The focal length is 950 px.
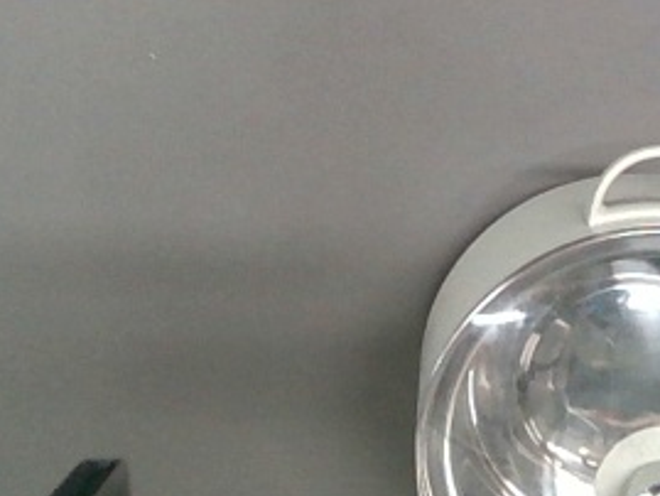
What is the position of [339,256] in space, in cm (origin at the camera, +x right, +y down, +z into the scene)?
(0.7, 0.5, 59.9)

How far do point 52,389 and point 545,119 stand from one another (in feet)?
1.187

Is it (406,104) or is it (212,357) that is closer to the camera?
(406,104)

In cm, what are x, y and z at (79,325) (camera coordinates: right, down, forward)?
(-15.7, 4.8, 63.7)

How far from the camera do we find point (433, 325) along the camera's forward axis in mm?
555

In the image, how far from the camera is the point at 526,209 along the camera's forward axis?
1.728 ft

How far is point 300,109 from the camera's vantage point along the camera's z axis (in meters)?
0.577

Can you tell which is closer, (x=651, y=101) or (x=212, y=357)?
(x=651, y=101)

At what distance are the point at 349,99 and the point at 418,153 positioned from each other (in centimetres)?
5.3

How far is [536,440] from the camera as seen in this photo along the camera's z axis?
0.568 metres

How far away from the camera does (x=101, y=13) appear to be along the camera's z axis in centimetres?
58.0

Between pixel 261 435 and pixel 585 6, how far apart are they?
0.341 metres

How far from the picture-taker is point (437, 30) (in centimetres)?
55.1

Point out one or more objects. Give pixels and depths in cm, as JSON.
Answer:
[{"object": "large silver pot", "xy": [641, 401], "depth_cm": 56.8}]

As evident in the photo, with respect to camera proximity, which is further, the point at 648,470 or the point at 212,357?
the point at 212,357

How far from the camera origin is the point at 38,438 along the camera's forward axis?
66.3cm

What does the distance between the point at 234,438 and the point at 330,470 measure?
65mm

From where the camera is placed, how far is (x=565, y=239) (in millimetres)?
450
